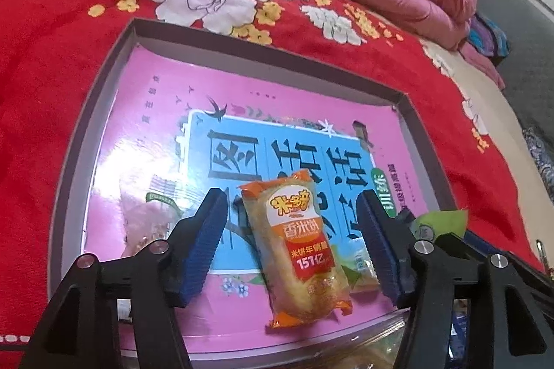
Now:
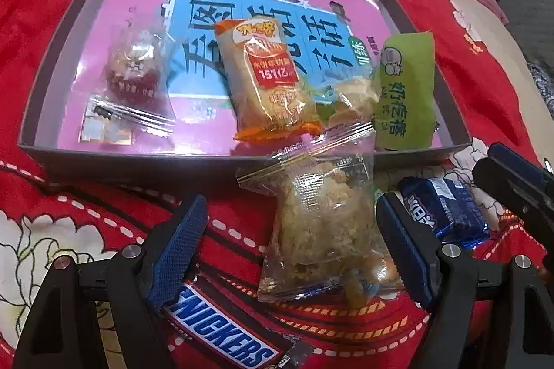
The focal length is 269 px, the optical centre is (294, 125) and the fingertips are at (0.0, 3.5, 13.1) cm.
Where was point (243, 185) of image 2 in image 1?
out of view
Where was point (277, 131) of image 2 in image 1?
[314, 320]
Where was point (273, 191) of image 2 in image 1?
out of view
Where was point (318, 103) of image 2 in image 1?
[346, 270]
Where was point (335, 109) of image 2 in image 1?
[362, 276]
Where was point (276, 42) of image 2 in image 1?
[311, 218]
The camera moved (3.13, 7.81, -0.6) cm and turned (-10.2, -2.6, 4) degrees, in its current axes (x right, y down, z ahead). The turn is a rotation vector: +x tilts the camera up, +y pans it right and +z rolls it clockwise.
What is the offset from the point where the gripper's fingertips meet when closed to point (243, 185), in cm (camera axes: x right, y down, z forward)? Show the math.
Same point in image 1: out of view, so can't triangulate
Depth ≈ 11.5 cm
Right of the camera ≈ -2.3 cm
Down from the camera ≈ 2.7 cm
Offset = (right, down, depth) - fingertips = (-2.3, 2.7, 11.5) - (0.0, 3.5, 13.1) = (-2.3, -0.8, -1.6) cm
Between the fingers? maybe
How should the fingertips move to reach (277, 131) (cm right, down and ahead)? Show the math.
Same point in image 1: (314, 320)
Lens distortion: too large to triangulate
Depth ≈ 14.2 cm
Right of the camera = (x - centre x) * depth / focal length = (277 - 294) * 14.2 / 269 = -0.9 cm
Down from the camera = (y - centre y) * depth / focal length = (131 - 125) * 14.2 / 269 = 0.3 cm
Offset = (right, down, depth) - fingertips = (-0.9, 0.3, 14.2) - (0.0, 3.5, 13.1) = (-0.9, -3.2, 1.1) cm
Between the fingers? no
